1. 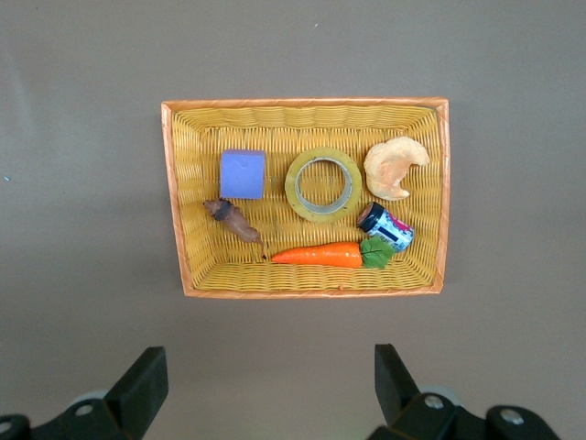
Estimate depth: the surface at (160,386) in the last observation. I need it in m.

0.143

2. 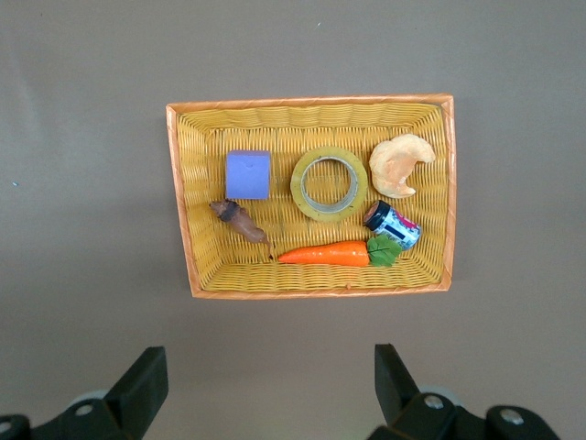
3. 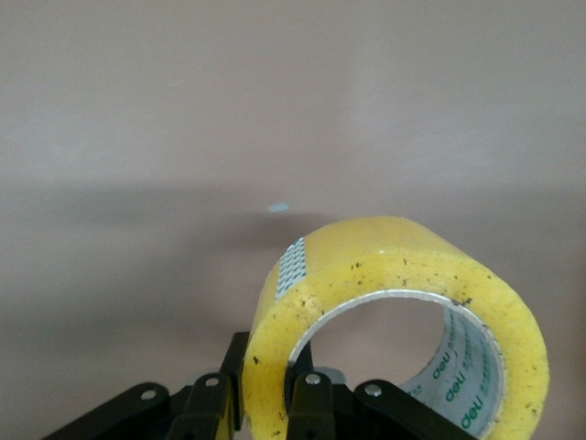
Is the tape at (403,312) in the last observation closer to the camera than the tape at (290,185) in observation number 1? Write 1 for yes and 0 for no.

1

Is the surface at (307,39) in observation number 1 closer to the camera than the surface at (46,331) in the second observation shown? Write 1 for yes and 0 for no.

1

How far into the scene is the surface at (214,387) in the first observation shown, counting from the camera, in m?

0.625

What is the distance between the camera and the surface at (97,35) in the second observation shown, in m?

0.517

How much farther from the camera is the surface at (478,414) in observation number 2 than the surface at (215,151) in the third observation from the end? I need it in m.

0.094

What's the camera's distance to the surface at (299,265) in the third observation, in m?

0.134

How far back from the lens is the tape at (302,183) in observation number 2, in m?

0.522

